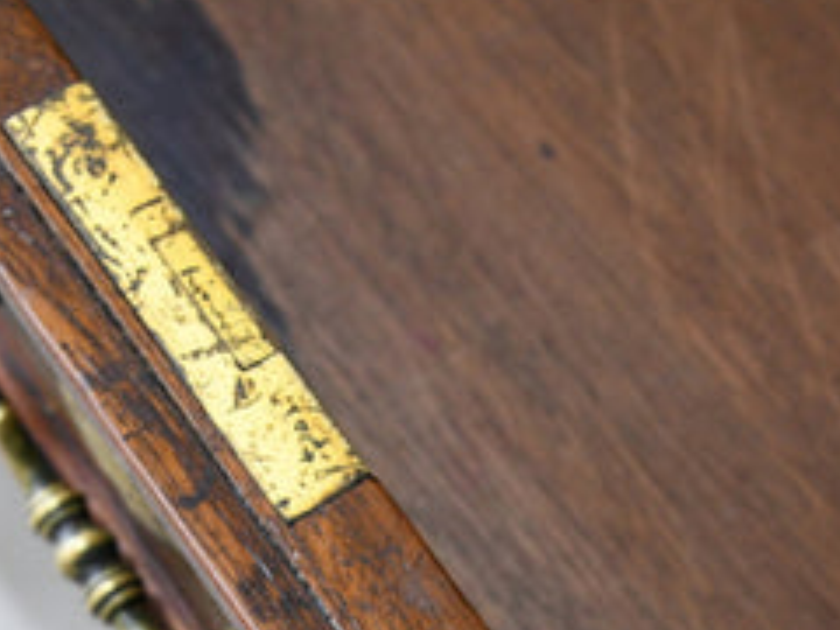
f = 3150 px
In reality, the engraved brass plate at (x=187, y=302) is 1.4 centimeters wide.
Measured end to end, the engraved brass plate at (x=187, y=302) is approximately 7.3 centimeters.
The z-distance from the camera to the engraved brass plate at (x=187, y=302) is 47.0 centimeters.
